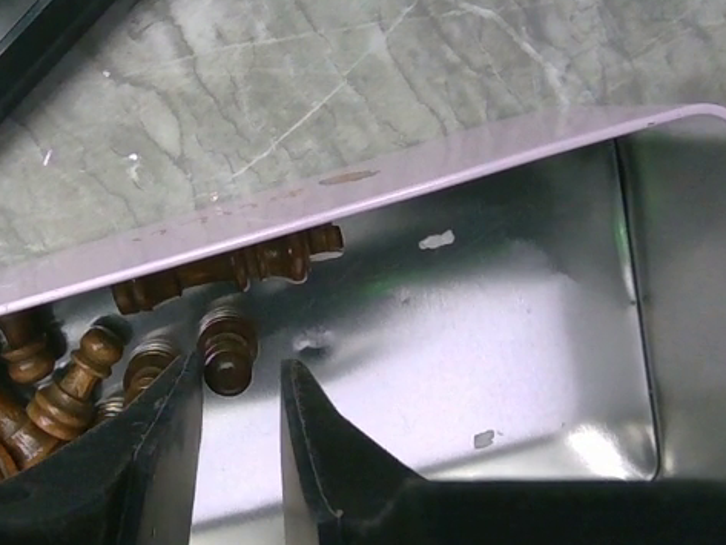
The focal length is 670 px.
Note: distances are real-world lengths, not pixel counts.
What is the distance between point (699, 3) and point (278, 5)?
0.10m

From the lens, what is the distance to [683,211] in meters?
0.16

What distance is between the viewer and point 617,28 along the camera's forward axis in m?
0.17

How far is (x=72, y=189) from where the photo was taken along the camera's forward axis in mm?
157

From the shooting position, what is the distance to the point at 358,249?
0.564 feet

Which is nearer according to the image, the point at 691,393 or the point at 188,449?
the point at 188,449

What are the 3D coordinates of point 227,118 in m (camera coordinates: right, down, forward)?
(-0.033, -0.037, 0.160)

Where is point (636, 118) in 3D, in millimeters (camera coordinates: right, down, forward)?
(48, -27, 128)

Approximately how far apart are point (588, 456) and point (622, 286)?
0.165 feet

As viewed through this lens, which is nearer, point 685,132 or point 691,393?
point 685,132

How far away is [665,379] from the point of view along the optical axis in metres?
0.19

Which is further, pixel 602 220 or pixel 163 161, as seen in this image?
pixel 602 220

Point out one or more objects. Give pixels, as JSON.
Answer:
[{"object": "pink tin", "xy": [215, 218]}]

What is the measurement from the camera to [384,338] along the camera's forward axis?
18.0 centimetres

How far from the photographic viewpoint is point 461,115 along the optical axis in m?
0.17

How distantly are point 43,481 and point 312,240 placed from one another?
0.09 m

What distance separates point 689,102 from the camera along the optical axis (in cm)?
18.0

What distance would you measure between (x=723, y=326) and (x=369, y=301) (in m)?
0.08
